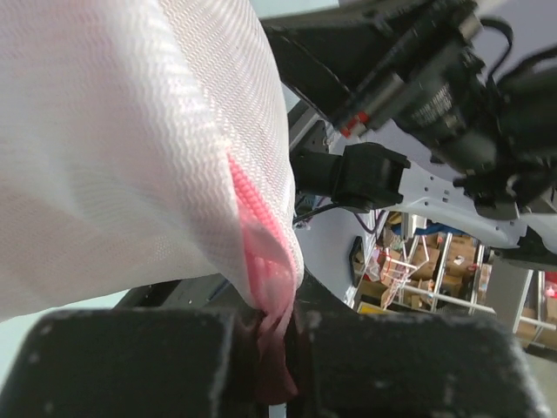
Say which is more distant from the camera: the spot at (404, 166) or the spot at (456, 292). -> The spot at (456, 292).
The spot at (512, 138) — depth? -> 22.0 centimeters.
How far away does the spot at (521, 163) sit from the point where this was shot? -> 25.1 centimeters.
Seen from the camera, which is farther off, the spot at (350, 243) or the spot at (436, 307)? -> The spot at (436, 307).
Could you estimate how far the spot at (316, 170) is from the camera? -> 47.4 centimeters.
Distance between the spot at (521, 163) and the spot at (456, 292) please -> 433.7 centimeters.
